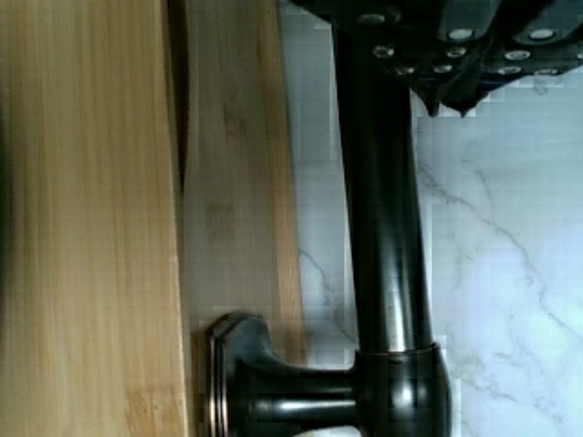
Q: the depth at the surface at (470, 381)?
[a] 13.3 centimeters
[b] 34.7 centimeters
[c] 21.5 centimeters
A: c
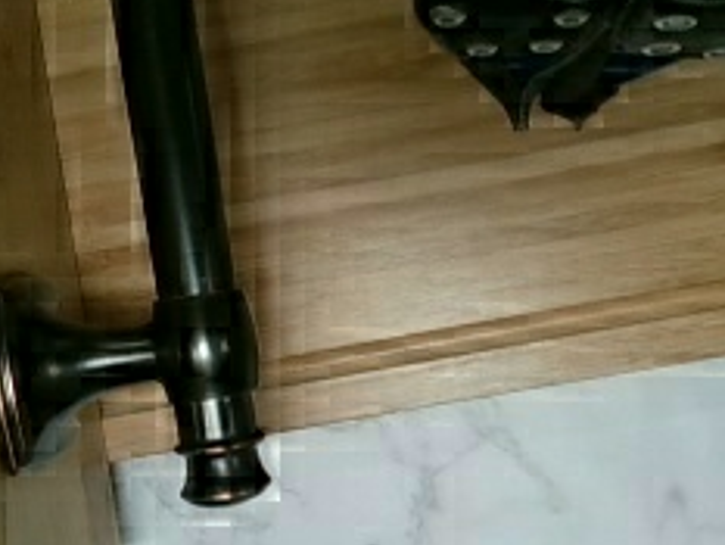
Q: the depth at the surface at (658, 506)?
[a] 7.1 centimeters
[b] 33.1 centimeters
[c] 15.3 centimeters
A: b
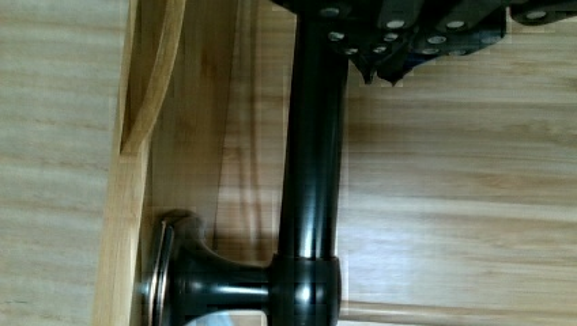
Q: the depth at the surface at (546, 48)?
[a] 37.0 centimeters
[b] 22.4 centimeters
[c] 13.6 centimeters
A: b
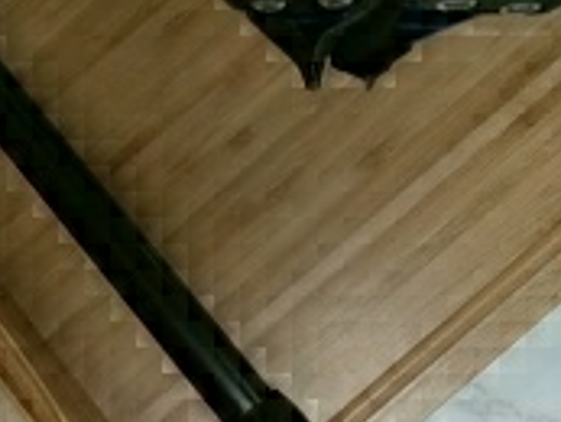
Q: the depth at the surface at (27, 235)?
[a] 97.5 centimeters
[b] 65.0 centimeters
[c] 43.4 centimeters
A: c
